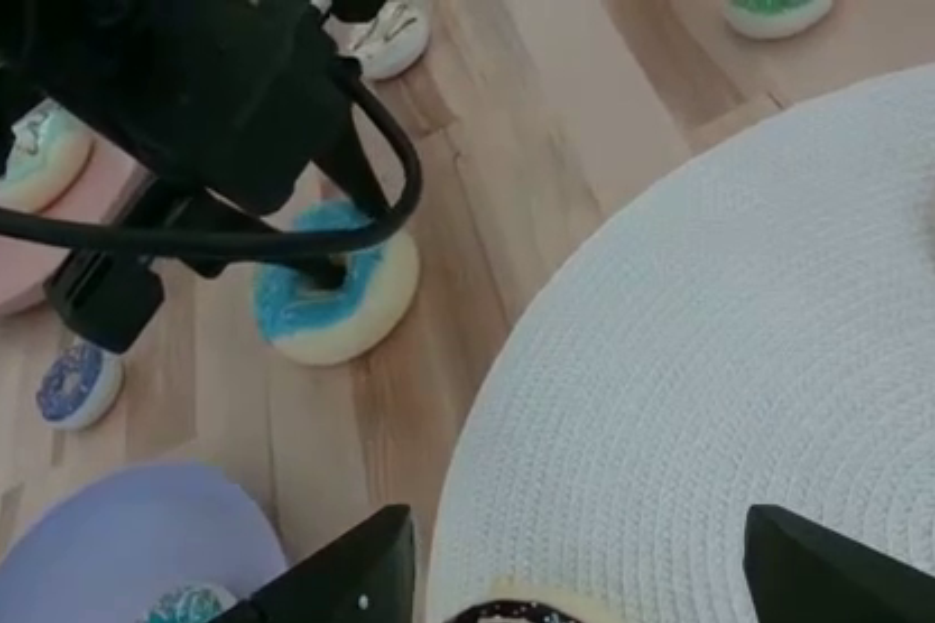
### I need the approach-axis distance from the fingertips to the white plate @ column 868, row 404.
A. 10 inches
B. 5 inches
B

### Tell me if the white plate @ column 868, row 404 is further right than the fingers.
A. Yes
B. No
A

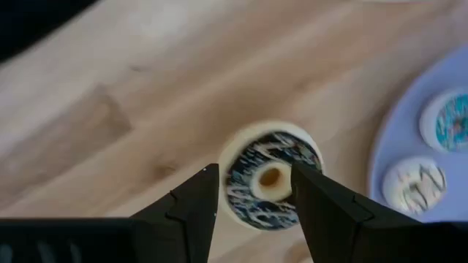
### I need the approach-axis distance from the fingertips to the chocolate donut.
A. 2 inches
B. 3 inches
A

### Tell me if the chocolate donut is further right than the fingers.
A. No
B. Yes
B

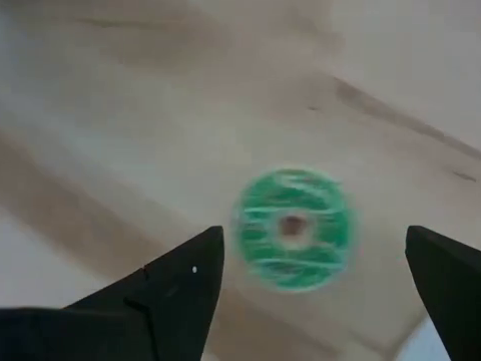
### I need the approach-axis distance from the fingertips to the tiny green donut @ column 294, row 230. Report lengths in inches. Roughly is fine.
1 inch

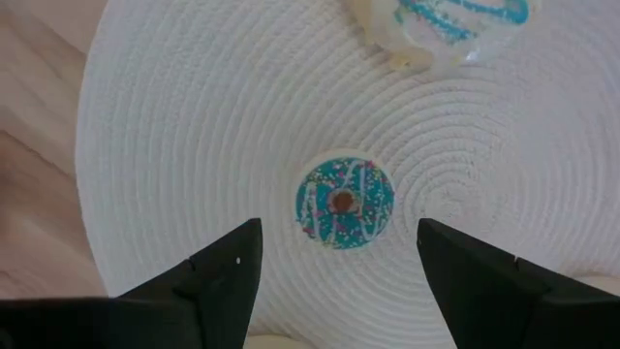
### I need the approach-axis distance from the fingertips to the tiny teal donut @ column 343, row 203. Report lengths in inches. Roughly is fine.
2 inches

